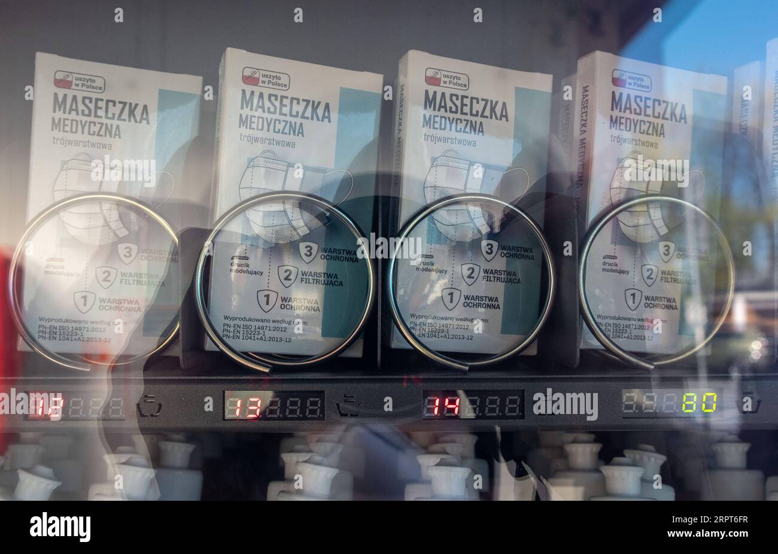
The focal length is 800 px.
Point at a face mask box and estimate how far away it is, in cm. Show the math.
Pixel: (292, 158)
Endpoints: (290, 354), (297, 62)
Size in pixels = √((297 − 290)² + (354 − 62)²) = 292 px
Real size ≈ 15.1 cm
Depth = focal length × real size / size in pixels = 800 × 15.1 / 292 = 41.4 cm
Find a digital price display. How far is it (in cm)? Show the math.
Pixel: (671, 402)
Endpoints: (622, 403), (721, 401)
Size in pixels = √((721 − 622)² + (403 − 401)²) = 99 px
Real size ≈ 5.1 cm
Depth = focal length × real size / size in pixels = 800 × 5.1 / 99 = 41.2 cm
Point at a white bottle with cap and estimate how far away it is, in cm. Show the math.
Pixel: (126, 478)
Endpoints: (88, 490), (153, 469)
Size in pixels = √((153 − 88)² + (490 − 469)²) = 68 px
Real size ≈ 3.5 cm
Depth = focal length × real size / size in pixels = 800 × 3.5 / 68 = 41.2 cm
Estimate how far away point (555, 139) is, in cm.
43.4
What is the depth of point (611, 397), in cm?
40.4
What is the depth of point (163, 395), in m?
0.392
